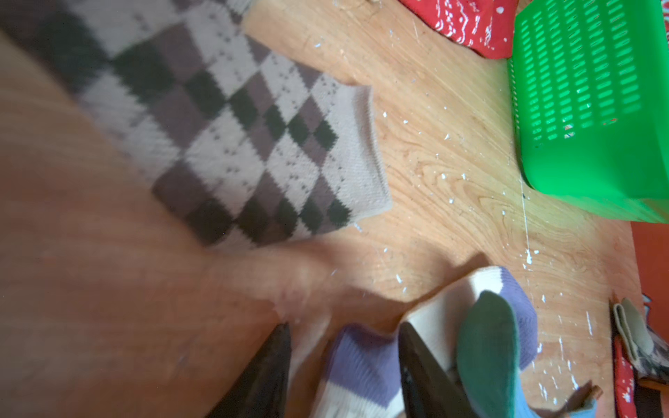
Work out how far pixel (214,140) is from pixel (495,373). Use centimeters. 15.5 cm
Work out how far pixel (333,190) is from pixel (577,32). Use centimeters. 26.3 cm
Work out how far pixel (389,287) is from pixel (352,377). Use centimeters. 4.4 cm
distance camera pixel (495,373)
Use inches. 4.4 in
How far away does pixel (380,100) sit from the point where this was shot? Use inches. 5.7 in
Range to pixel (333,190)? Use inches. 4.4 in
